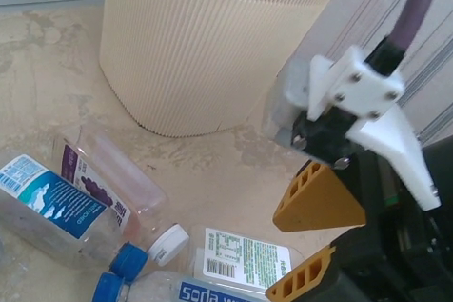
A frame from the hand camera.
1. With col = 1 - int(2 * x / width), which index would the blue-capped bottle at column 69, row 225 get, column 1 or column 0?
column 1
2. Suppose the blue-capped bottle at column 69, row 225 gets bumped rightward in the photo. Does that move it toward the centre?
yes
